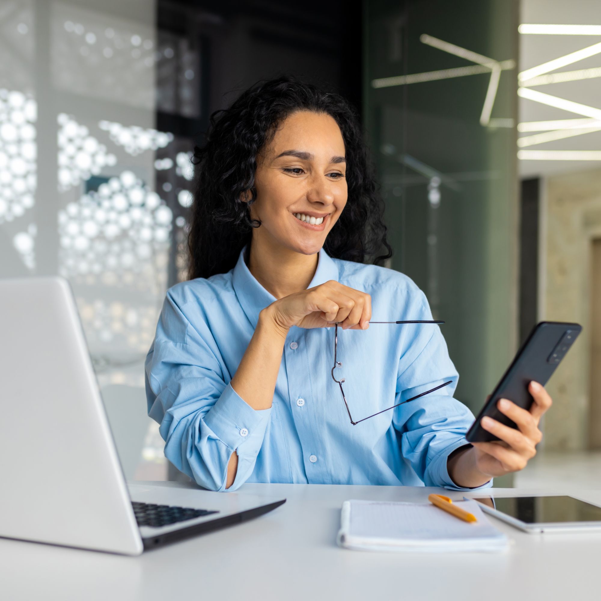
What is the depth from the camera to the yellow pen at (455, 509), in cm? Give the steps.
Edges: (429, 494), (476, 521)
Physical size across the line of sight ~ 7.8 cm
Apparent size = sqrt((476 - 429)**2 + (521 - 494)**2) = 54 px
Focal length ~ 650 px
Distance from the camera = focal length * physical size / apparent size = 650 * 7.8 / 54 = 93.9 cm
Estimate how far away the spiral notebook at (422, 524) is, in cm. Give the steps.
Edges: (336, 536), (506, 536)
Physical size across the line of sight ~ 21.6 cm
Apparent size = 506 - 336 = 170 px
Distance from the camera = focal length * physical size / apparent size = 650 * 21.6 / 170 = 82.6 cm
